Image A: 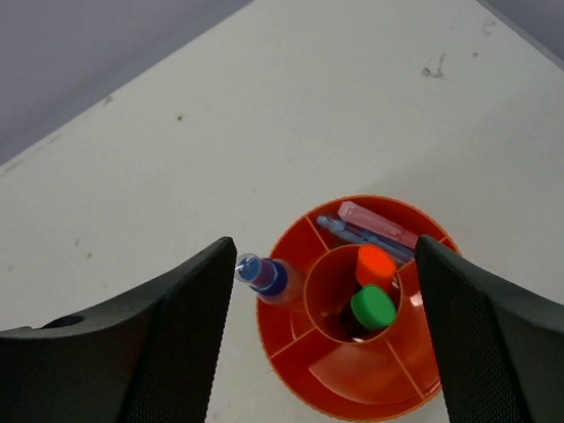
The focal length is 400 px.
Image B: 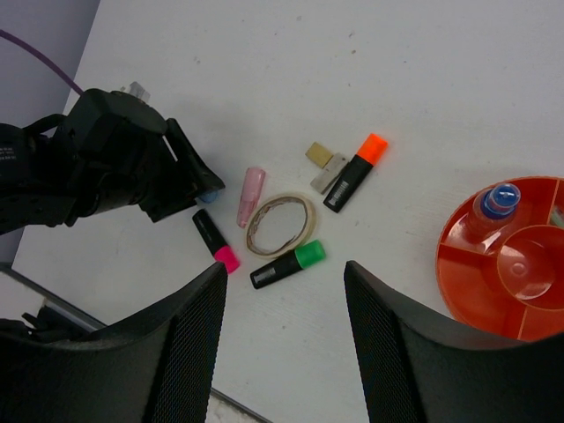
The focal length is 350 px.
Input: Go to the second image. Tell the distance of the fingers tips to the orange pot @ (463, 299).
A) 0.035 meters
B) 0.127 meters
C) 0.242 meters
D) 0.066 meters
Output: C
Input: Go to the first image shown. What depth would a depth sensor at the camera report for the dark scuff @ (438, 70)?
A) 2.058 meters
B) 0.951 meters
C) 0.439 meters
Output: C
